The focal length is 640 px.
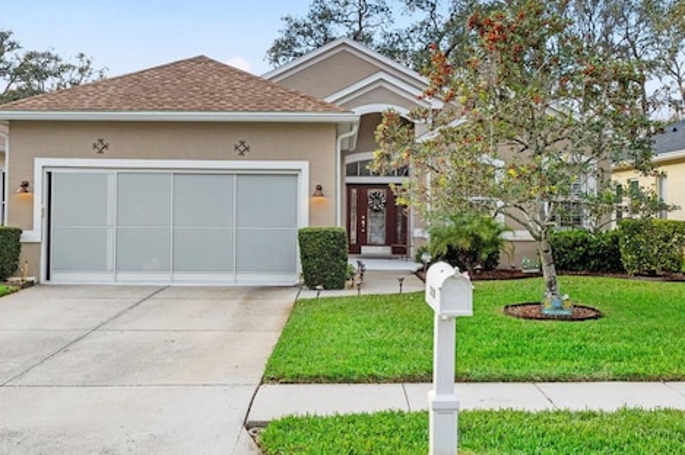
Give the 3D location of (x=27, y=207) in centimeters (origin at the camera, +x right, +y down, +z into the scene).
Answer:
(-612, -39, 1237)

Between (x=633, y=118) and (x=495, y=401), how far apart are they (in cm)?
516

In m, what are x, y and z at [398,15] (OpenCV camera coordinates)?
(2.89, -11.07, 32.90)

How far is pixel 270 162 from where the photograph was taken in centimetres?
1235

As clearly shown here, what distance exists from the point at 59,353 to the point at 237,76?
8.49 m

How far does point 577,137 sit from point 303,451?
651cm

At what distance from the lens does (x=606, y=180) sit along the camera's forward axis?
935cm

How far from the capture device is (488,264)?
1404 centimetres

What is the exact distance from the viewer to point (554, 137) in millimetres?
9218

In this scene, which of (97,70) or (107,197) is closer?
(107,197)

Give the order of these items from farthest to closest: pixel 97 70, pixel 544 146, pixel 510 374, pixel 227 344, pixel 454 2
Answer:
pixel 97 70
pixel 454 2
pixel 544 146
pixel 227 344
pixel 510 374

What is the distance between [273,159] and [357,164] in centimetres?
702

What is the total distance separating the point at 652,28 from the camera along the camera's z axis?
9.34 meters

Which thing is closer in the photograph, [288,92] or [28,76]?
[288,92]

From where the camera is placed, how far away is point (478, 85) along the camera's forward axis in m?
8.66

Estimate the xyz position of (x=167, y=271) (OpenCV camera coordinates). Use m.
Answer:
(-3.43, 0.86, 12.57)

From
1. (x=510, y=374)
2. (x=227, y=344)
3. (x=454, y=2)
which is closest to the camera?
(x=510, y=374)

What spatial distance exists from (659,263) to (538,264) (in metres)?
2.58

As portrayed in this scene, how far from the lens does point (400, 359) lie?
644 cm

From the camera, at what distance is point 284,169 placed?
12377 mm

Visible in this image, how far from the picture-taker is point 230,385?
19.2 ft

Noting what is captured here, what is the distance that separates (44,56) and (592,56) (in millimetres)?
35584

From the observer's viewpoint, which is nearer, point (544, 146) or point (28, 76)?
point (544, 146)
